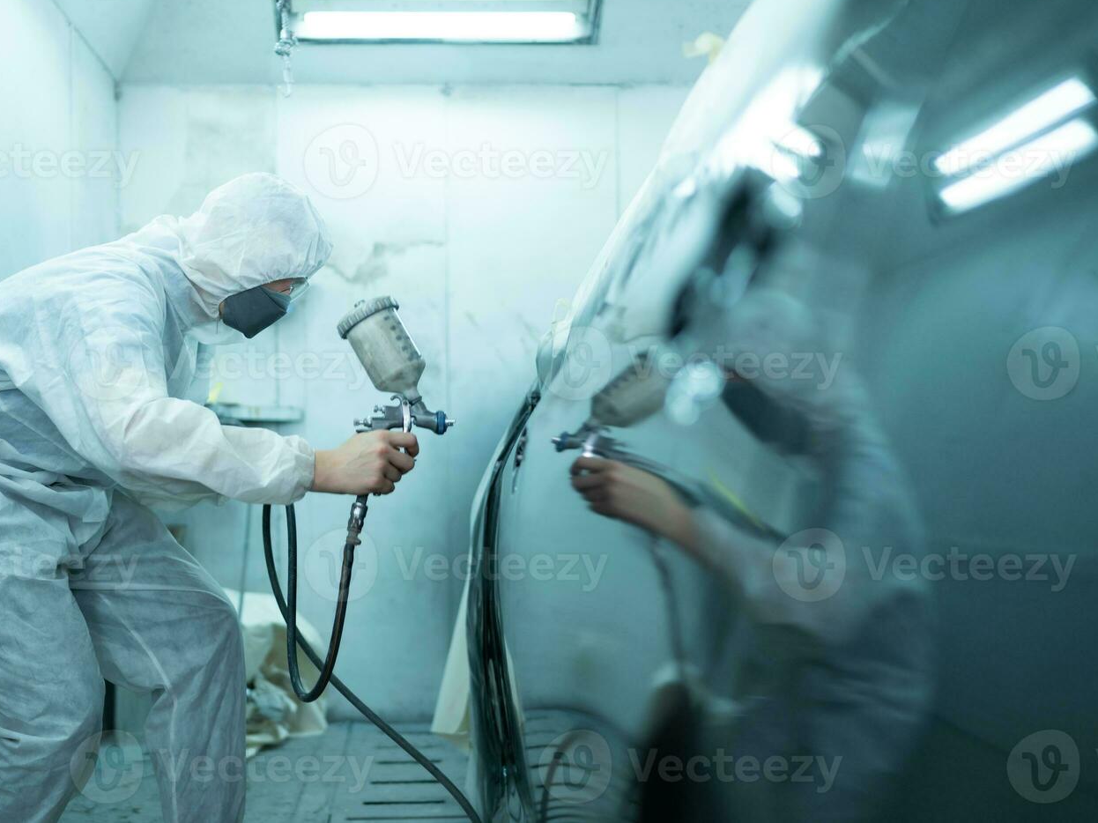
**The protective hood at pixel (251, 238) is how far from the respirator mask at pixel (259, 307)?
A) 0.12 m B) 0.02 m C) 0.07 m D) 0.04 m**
A)

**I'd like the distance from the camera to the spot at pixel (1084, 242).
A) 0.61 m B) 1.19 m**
B)

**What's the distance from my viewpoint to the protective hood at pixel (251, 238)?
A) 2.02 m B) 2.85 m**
A)

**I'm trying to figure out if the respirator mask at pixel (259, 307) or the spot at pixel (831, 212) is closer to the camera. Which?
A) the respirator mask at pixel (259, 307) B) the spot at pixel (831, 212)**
B)

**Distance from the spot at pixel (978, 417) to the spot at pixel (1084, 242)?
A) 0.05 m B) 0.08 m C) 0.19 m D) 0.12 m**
C)

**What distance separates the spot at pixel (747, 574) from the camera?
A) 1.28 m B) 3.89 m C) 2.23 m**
A)

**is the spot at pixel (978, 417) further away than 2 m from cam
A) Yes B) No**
B)

